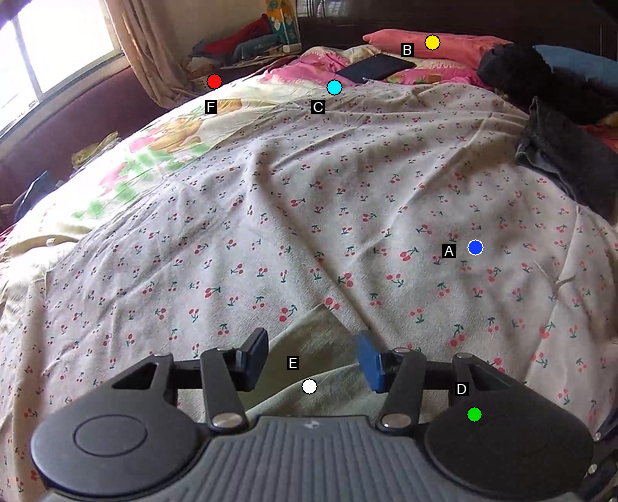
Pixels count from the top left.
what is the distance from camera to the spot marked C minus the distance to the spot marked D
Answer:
59.2 cm.
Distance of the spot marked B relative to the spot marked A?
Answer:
67.0 cm.
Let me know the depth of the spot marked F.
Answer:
150.2 cm.
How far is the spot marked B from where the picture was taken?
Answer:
53.9 cm.
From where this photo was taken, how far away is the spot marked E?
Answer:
17.2 cm.
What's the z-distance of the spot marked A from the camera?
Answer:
25.1 cm.
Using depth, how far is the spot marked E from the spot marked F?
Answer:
194.9 cm.
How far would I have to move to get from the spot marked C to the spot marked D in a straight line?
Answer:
78.1 cm.
